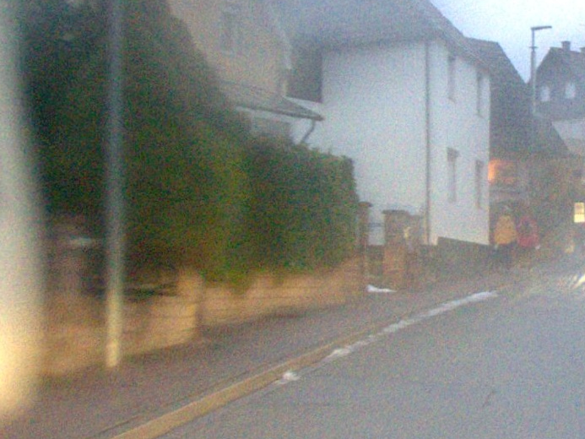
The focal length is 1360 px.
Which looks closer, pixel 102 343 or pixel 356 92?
pixel 102 343

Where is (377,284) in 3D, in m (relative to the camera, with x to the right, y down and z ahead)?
(1.86, 1.34, 29.81)

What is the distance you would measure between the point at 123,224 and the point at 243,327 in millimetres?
4884

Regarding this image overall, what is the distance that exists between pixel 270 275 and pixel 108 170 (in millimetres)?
5623

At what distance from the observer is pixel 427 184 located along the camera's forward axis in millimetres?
34135

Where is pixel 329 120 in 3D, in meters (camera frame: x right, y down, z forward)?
(0.99, -2.51, 36.23)

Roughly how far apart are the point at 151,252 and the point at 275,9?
19898mm

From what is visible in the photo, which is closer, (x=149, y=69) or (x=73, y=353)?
(x=73, y=353)

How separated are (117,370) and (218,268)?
4.43 m

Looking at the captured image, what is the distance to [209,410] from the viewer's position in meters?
11.1

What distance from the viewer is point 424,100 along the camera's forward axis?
34428mm

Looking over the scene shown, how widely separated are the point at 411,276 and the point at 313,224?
9.34 meters

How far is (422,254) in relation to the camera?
31525 millimetres

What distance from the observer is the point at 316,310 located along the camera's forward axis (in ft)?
70.3

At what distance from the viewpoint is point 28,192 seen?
19353 mm

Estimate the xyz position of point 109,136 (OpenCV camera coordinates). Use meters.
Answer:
(-1.94, -0.85, 15.01)

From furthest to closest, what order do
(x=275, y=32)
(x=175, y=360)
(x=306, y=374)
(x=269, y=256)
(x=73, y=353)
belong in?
1. (x=275, y=32)
2. (x=269, y=256)
3. (x=175, y=360)
4. (x=306, y=374)
5. (x=73, y=353)

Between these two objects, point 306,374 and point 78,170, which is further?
point 78,170

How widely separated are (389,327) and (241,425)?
9086mm

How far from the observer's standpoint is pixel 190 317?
1566 cm

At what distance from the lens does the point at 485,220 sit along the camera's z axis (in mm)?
39160

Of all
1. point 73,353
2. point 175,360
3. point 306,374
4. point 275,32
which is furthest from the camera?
point 275,32

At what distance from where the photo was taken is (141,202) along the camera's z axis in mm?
14918
